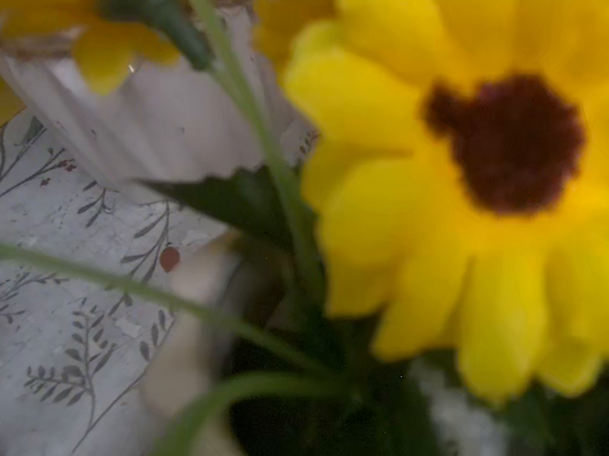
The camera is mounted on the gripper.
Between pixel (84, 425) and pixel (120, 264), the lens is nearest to pixel (84, 425).
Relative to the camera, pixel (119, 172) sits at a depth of 8.0 inches.
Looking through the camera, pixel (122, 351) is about 7.2 inches away.
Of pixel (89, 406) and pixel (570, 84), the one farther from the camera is pixel (89, 406).
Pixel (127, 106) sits 6.9 inches from the camera.
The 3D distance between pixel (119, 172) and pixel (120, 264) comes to 1.3 inches.
